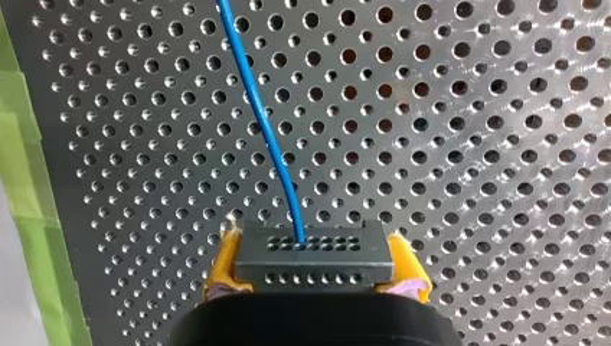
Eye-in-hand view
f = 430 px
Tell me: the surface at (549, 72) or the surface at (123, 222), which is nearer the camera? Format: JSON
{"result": "surface at (549, 72)"}
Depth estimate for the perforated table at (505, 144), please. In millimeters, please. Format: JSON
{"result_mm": 249}
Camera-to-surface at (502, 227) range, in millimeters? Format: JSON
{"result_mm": 268}
